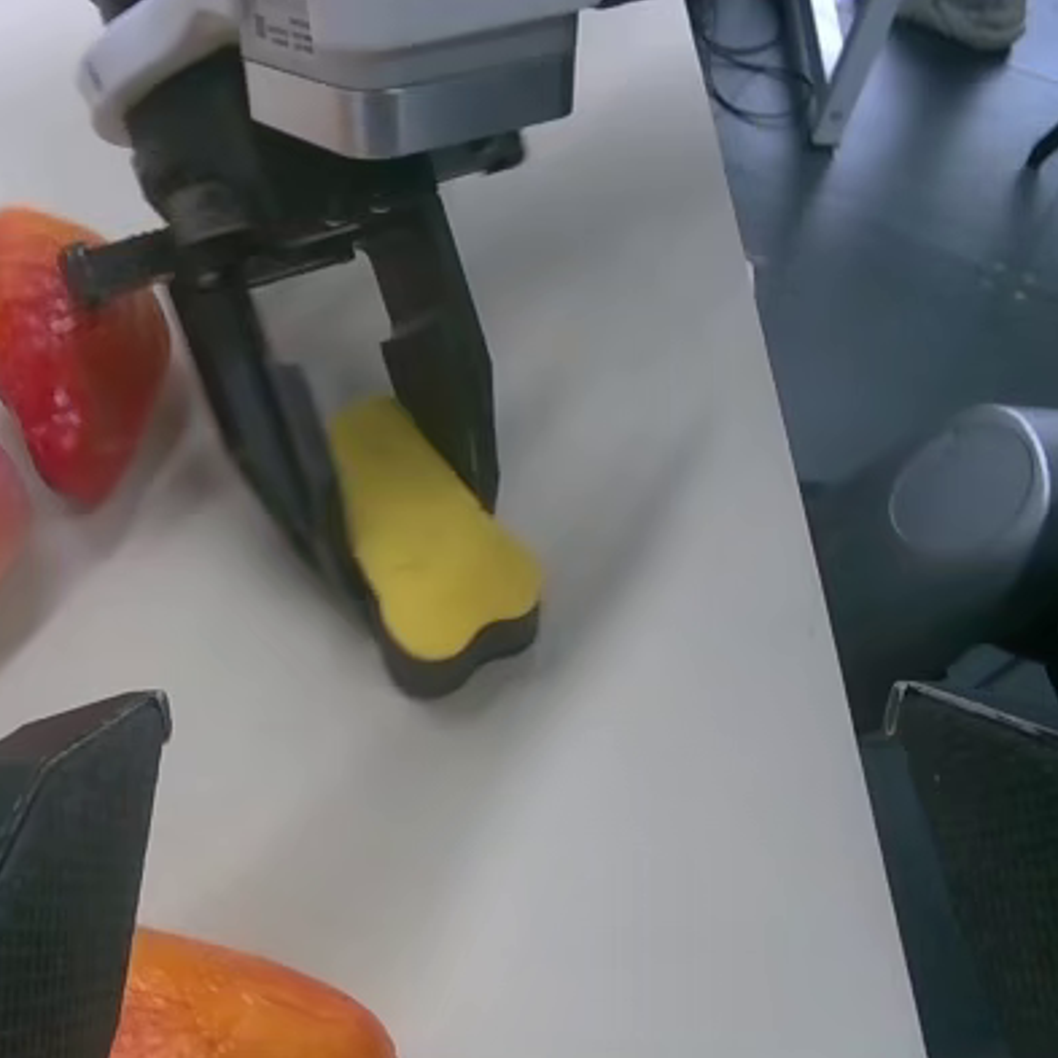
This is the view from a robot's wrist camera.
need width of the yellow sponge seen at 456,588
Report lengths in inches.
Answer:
approximately 1.2 inches
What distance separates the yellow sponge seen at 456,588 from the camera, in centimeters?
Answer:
approximately 22.5 centimeters
